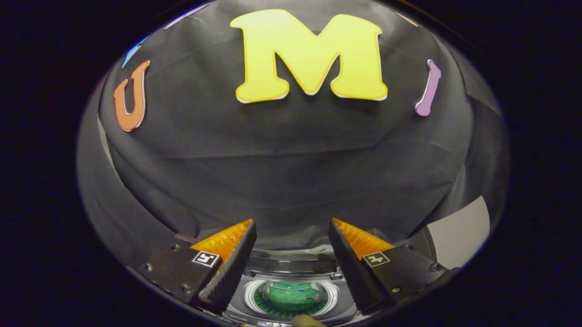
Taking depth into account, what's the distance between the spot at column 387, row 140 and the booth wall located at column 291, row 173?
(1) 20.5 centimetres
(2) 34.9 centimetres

(2) 34.9 centimetres

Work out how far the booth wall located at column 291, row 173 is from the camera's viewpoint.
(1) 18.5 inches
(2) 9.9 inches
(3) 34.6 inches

(1) 18.5 inches

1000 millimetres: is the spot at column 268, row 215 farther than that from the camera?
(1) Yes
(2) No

(2) No

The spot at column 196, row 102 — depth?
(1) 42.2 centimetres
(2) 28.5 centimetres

(2) 28.5 centimetres

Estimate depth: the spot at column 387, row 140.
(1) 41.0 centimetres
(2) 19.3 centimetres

(1) 41.0 centimetres

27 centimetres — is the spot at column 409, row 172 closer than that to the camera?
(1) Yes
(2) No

(2) No

